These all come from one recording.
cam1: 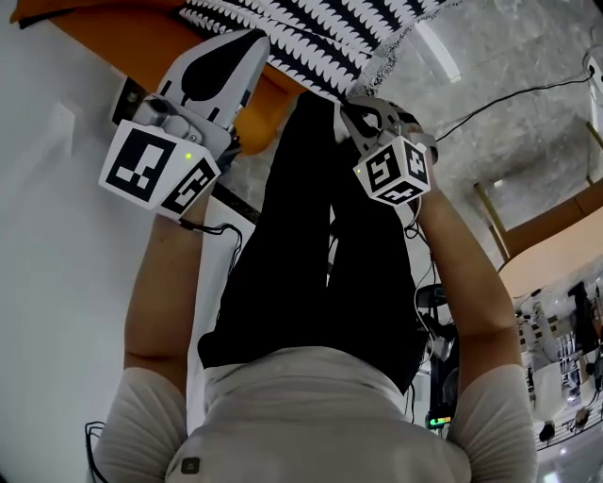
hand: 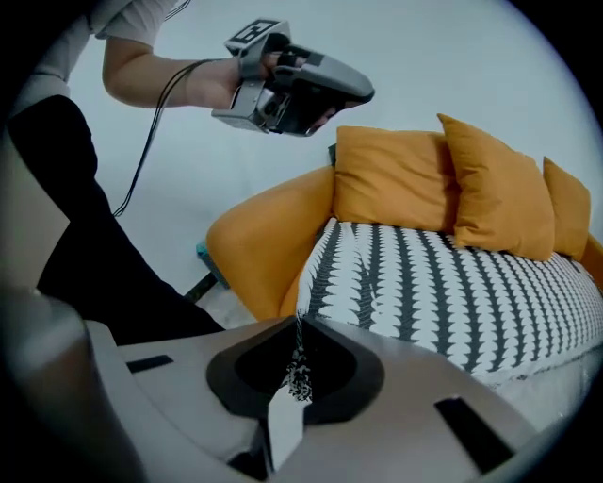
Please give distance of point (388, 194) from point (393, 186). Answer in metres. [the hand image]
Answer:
Approximately 0.036 m
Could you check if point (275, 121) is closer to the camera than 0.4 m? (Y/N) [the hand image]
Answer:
Y
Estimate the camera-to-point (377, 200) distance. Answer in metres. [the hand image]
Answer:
Approximately 0.429 m
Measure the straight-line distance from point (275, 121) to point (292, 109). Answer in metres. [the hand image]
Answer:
Approximately 0.029 m
